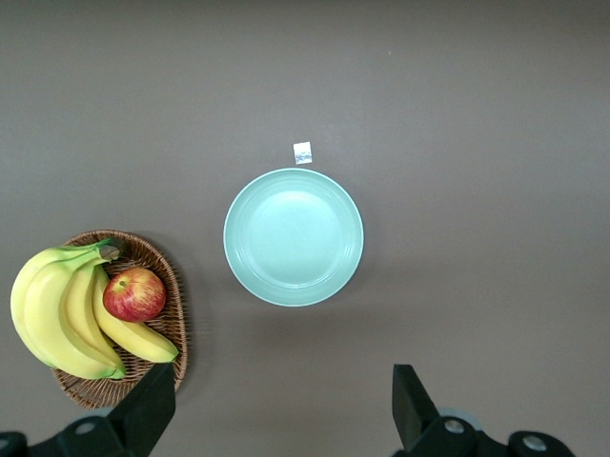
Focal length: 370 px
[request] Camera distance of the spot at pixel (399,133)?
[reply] It's about 53.3 cm away.
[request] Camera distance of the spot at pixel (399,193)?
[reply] It's about 54.1 cm away.
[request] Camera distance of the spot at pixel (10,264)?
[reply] It's about 56.3 cm away.
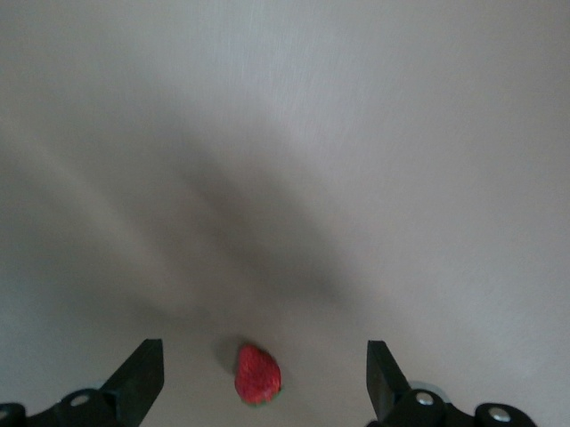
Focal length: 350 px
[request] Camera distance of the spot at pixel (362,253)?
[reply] It's about 22.7 cm away.
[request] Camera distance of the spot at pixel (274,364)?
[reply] It's about 23.8 cm away.
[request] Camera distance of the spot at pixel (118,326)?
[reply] It's about 22.7 cm away.
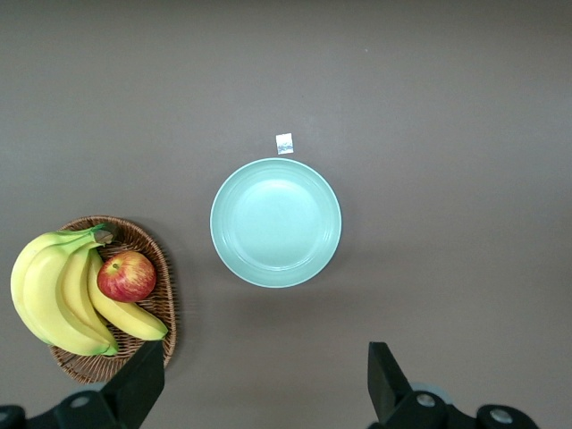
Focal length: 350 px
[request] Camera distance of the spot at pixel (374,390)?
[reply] It's about 13.7 cm away.
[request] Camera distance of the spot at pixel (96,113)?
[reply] It's about 54.0 cm away.
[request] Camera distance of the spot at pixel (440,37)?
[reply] It's about 52.0 cm away.
